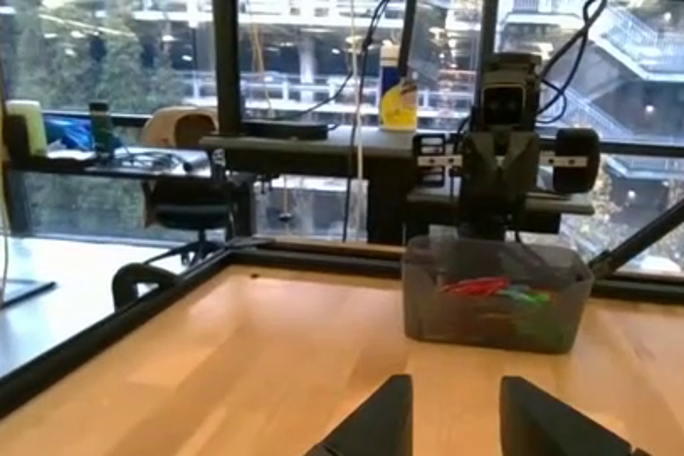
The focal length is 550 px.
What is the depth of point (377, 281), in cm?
74.8
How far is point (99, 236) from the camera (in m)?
3.76
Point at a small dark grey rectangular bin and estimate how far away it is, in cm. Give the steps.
Position in the image: (496, 293)
Endpoints: (404, 285), (583, 302)
Span in the image = sqrt((583 - 404)**2 + (302 - 285)**2) = 180 px
True span ~ 18.1 cm
Distance from the camera = focal length * true span / span in the image = 550 * 18.1 / 180 = 55.3 cm
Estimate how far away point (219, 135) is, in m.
1.11
